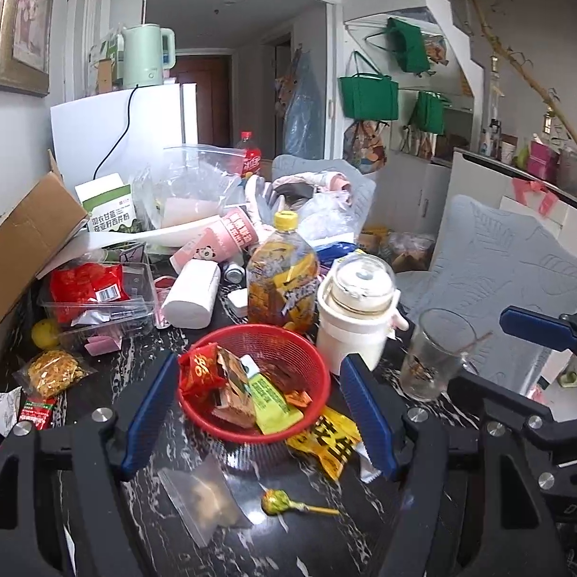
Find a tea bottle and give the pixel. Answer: (282,282)
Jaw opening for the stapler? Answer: No stapler in view
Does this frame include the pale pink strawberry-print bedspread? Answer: No
